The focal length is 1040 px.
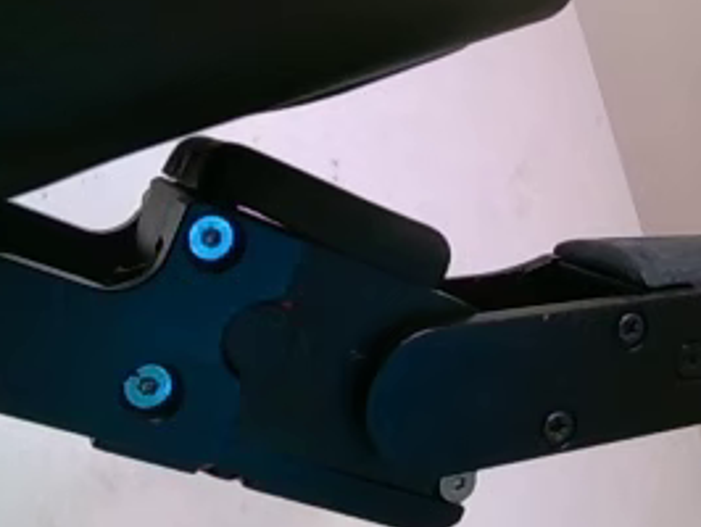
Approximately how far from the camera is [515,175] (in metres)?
0.436

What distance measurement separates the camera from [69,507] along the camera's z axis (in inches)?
8.30

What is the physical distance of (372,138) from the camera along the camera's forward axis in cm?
33.9

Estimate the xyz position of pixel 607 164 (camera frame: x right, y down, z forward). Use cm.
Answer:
(13.9, -5.3, 54.7)

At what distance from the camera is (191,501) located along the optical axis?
0.236m

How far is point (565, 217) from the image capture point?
1.565ft

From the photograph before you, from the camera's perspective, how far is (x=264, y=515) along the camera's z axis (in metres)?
0.254

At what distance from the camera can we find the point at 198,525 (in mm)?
237

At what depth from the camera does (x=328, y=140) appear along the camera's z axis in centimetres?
31.5

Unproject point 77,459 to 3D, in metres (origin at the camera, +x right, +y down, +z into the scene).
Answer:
(-0.053, 0.039, 0.214)

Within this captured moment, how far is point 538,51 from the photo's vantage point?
0.486 m
